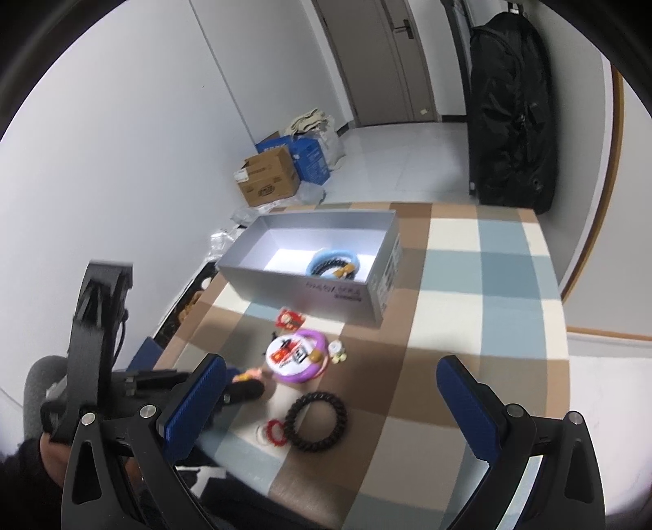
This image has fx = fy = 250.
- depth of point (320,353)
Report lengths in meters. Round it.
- Around 0.20 m.
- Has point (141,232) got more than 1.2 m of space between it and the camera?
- No.
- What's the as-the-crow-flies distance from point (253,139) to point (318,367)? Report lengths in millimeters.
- Around 1426 mm.
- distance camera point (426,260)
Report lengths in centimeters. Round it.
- Around 26 cm.
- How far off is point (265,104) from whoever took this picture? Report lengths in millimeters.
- Around 1232 mm.
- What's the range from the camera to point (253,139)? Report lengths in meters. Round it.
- Around 1.22 m.
